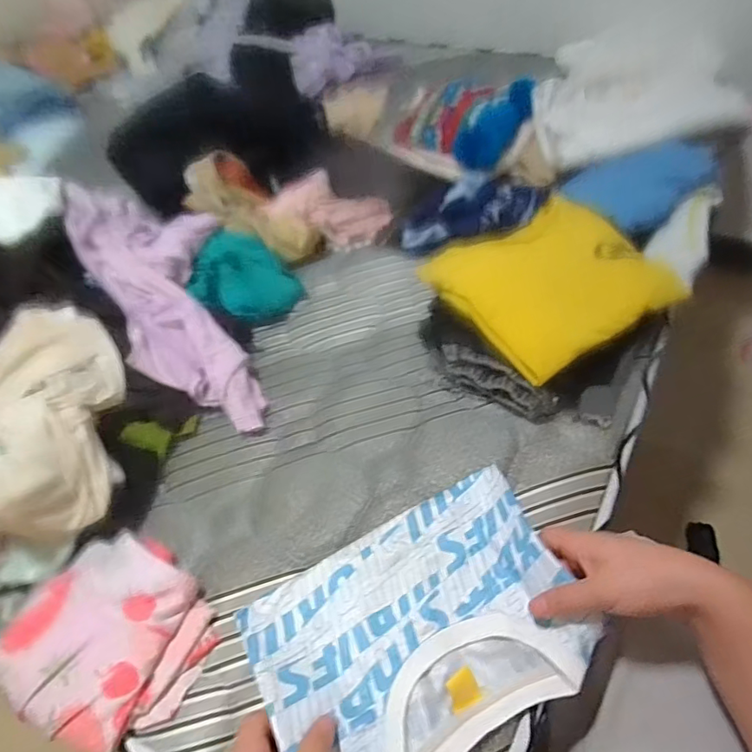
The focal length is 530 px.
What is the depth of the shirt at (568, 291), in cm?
63.5
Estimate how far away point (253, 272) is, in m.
0.699
